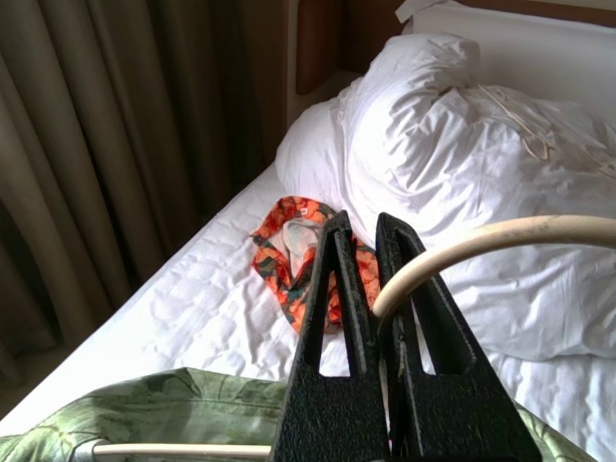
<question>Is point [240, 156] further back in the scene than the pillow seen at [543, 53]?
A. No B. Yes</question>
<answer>B. Yes</answer>
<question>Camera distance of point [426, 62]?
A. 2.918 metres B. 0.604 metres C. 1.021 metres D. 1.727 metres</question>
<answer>C. 1.021 metres</answer>
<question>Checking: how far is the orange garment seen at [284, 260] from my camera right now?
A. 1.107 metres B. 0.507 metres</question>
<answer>A. 1.107 metres</answer>
